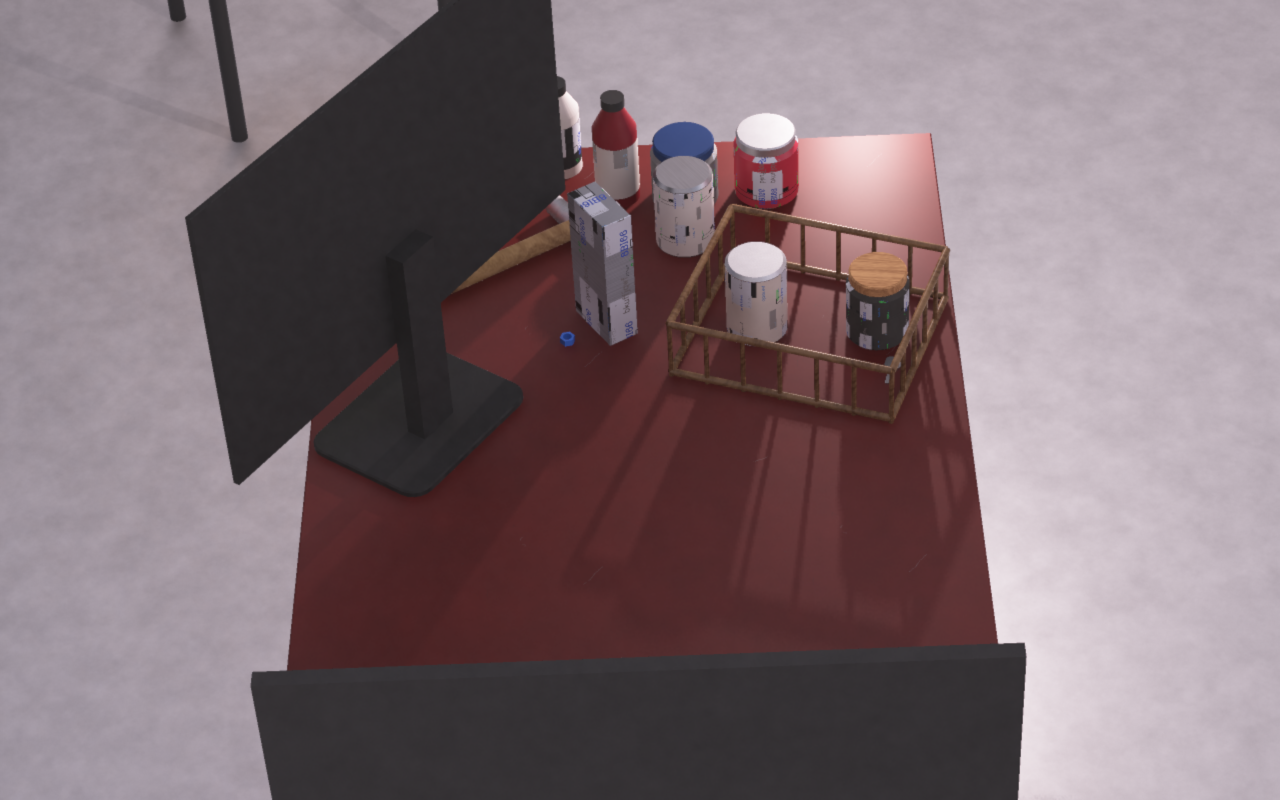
The breadth of the jar located at x=877, y=301 is about 7cm.
In real life, the can located at x=683, y=206 is about 13cm long.
Seen from the camera, the can located at x=683, y=206 lies at a depth of 382cm.
The physical width of the can located at x=683, y=206 comes out to 7cm.
Of the box located at x=602, y=263 and the jar located at x=877, y=301, the bigger one in real life is the box.
The jar located at x=877, y=301 sits 368cm from the camera.
